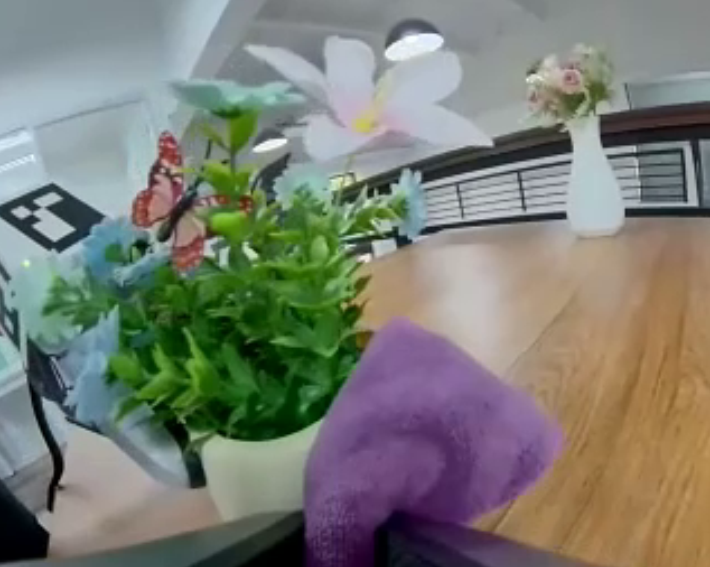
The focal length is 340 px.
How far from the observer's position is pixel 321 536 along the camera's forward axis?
81 millimetres

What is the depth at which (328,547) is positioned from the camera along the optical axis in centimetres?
8.0

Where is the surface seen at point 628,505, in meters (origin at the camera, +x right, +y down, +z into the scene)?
(0.123, 0.092, 0.105)

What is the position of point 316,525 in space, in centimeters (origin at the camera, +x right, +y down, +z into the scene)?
(-1.1, 7.0, 8.2)

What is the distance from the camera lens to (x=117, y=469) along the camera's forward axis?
0.776 ft

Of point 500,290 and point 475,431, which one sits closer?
point 475,431

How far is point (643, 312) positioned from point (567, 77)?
40.2cm

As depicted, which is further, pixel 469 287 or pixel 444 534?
pixel 469 287

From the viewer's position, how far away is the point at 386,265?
73.0 centimetres

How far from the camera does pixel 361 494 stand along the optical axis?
3.36 inches

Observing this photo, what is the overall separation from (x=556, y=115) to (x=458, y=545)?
2.150 feet

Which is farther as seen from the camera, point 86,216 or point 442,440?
point 86,216

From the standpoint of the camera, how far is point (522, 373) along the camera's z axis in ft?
0.744

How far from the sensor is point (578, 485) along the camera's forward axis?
126 mm

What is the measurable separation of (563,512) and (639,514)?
35 mm

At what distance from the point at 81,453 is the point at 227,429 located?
0.337 meters

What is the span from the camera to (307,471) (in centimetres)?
9.3
